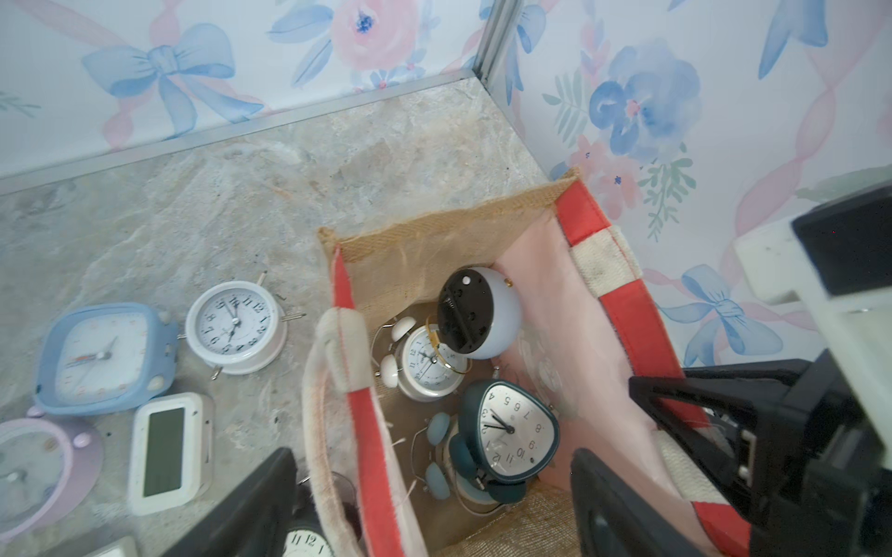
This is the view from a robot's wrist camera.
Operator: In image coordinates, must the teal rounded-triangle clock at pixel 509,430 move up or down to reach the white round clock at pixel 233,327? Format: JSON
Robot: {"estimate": "up"}
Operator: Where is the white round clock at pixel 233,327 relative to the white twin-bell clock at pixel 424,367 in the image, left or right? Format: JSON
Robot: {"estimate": "left"}
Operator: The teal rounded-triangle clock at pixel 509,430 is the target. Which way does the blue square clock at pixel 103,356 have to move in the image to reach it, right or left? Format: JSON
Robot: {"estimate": "right"}
